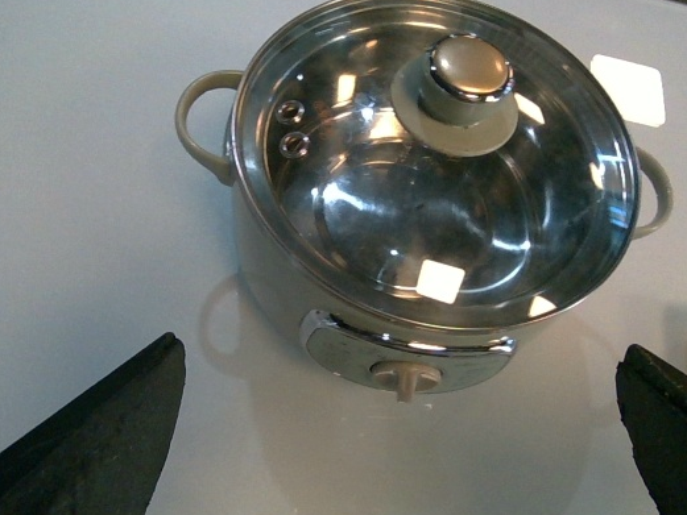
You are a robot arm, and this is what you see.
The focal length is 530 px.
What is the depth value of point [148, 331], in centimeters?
about 37.7 cm
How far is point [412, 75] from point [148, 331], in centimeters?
about 25.2 cm
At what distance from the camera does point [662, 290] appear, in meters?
about 0.445 m
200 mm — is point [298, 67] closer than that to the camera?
no
